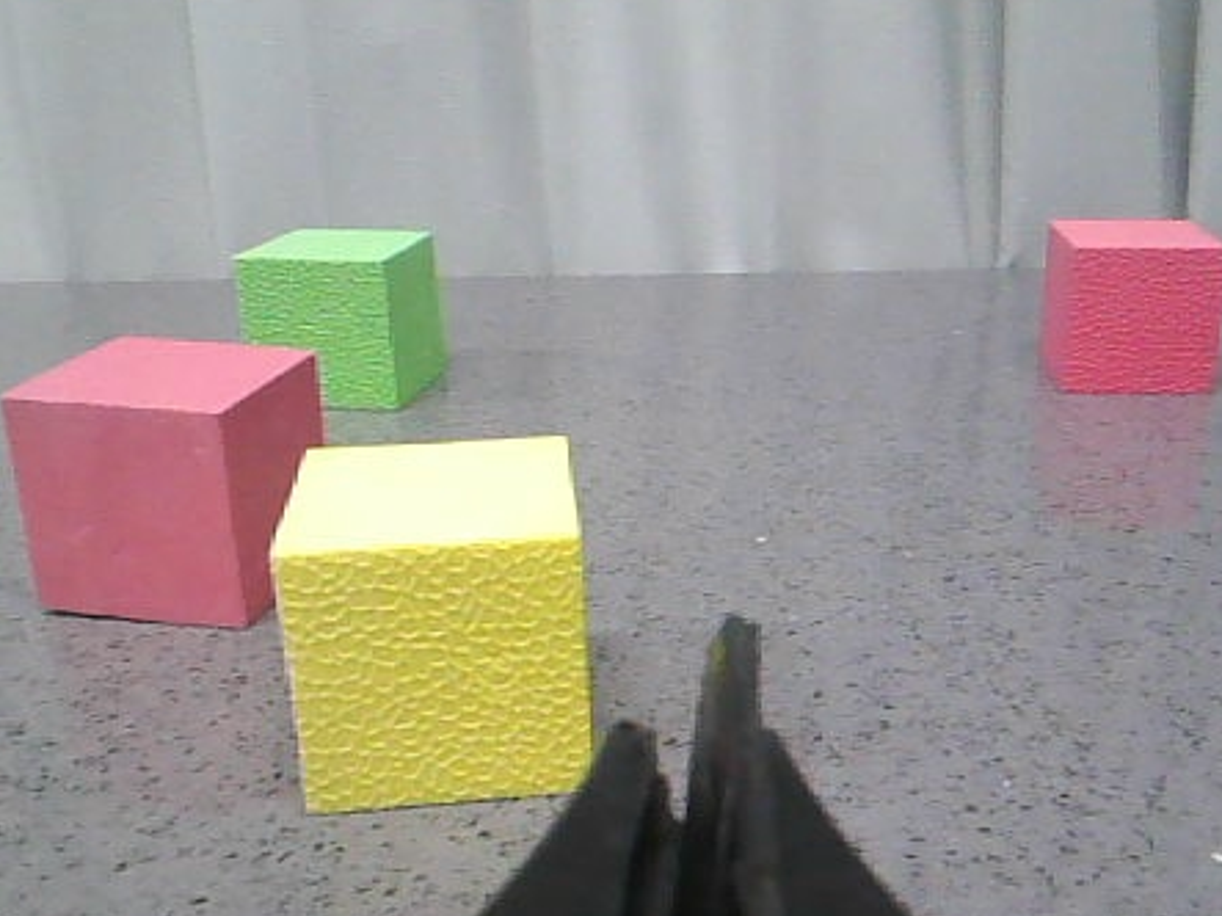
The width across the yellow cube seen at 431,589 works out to 2.3 inches.
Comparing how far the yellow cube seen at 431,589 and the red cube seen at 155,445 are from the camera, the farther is the red cube.
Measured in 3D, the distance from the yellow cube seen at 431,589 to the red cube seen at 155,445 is 4.7 inches.
